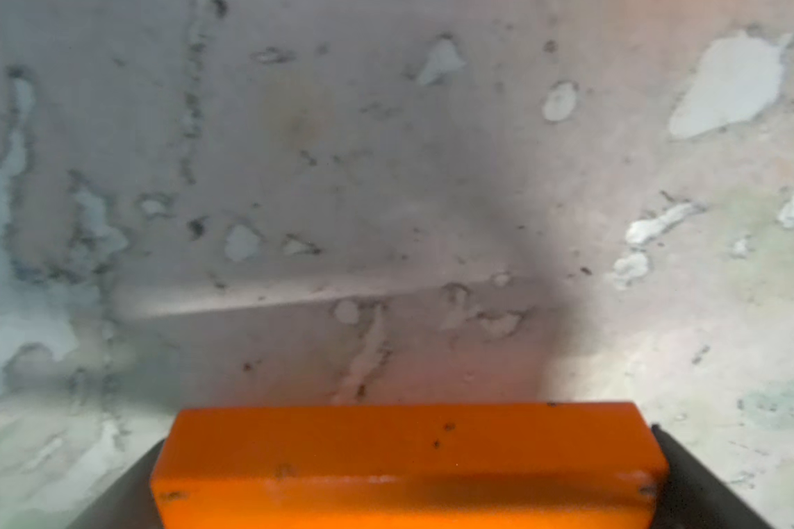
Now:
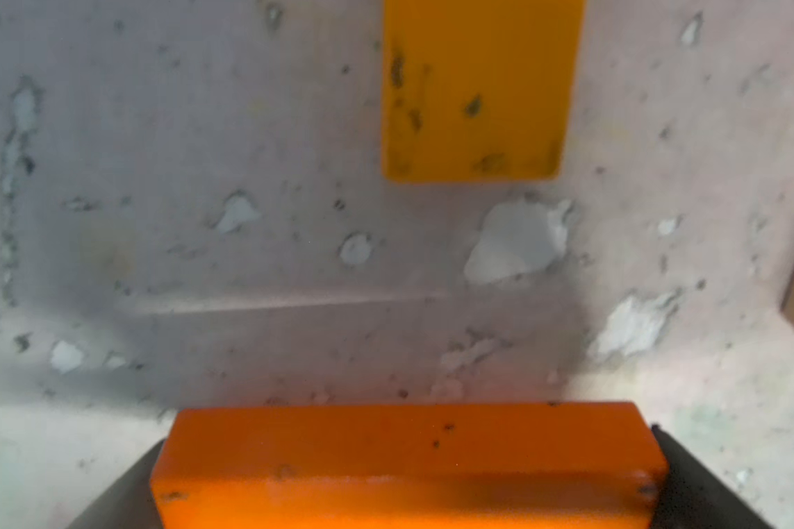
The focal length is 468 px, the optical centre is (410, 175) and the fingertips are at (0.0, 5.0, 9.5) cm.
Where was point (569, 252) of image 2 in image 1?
[781, 96]
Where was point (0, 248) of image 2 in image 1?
[181, 115]
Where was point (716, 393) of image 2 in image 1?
out of view
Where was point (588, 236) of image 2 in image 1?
out of view
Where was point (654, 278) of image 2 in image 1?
out of view
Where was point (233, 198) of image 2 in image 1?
[438, 42]
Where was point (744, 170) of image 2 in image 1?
out of view
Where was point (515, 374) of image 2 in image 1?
[703, 243]
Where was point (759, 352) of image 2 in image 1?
out of view
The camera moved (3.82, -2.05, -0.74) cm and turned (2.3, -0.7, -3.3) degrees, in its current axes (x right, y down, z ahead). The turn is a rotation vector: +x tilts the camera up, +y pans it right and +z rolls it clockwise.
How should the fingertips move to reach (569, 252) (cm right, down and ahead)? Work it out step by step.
Match in image 1: (781, 96)
Lens distortion: small
With the camera's turn undone = (781, 96) rotated by (-2.3, 0.7, 3.3) degrees = (792, 136)
Parallax in x = 792 − 569 = 223 px
Pixels from centre = 792 − 410 = 382 px
Depth = (focal length × move right − pixels from centre × move ahead) / parallax = (468 × 3.82 − 382 × (-0.74)) / 223 = (1787.76 − (-282.68)) / 223 = 2070.44 / 223 = 9.3 cm
Right of the camera = (x − centre x) × depth / focal length = (569 − 410) × 9.3 / 468 = 3.2 cm
Down from the camera = (y − centre y) × depth / focal length = (252 − 175) × 9.3 / 468 = 1.5 cm
From the fingertips = (right, down, depth) − fingertips = (3.2, 1.5, 9.3) − (0.0, 5.0, 9.5) = (3.2, -3.5, -0.2) cm
Between the fingers? no
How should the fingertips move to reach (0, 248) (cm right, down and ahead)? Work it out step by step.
Match in image 1: (181, 115)
Lens distortion: small
With the camera's turn undone = (181, 115) rotated by (-2.3, 0.7, 3.3) degrees = (192, 122)
Parallax in x = 192 − 0 = 192 px
Pixels from centre = 192 − 410 = -218 px
Depth = (focal length × move right − pixels from centre × move ahead) / parallax = (468 × 3.82 − (-218) × (-0.74)) / 192 = (1787.76 − 161.32) / 192 = 1626.44 / 192 = 8.5 cm
Right of the camera = (x − centre x) × depth / focal length = (0 − 410) × 8.5 / 468 = -7.4 cm
Down from the camera = (y − centre y) × depth / focal length = (248 − 175) × 8.5 / 468 = 1.3 cm
From the fingertips = (right, down, depth) − fingertips = (-7.4, 1.3, 8.5) − (0.0, 5.0, 9.5) = (-7.4, -3.7, -1.0) cm
Between the fingers? no
